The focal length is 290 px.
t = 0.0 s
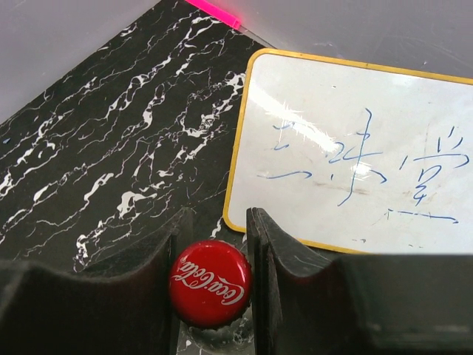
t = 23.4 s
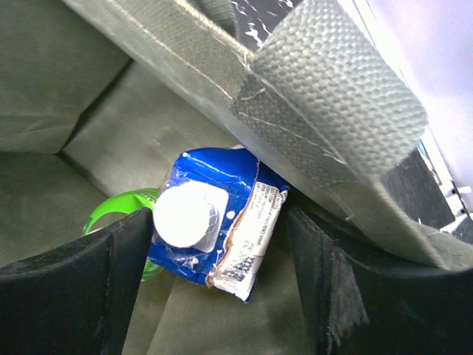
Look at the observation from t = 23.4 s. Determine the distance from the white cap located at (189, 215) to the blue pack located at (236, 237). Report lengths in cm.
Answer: 2.5 cm
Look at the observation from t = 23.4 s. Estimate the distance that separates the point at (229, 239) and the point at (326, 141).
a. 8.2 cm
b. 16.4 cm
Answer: a
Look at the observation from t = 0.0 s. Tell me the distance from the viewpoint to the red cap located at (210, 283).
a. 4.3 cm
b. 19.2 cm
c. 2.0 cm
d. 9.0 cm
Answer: d
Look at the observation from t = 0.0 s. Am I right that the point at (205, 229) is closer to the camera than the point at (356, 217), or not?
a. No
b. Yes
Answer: a
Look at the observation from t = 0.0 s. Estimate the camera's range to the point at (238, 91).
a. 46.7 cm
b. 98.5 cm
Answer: a
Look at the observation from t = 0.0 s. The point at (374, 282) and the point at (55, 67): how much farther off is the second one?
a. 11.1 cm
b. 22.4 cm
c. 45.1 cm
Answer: c
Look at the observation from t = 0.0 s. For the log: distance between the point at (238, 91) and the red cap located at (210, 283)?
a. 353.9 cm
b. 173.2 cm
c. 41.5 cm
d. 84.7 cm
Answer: c
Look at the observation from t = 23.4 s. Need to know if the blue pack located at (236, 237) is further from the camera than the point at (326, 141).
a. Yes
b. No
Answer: a
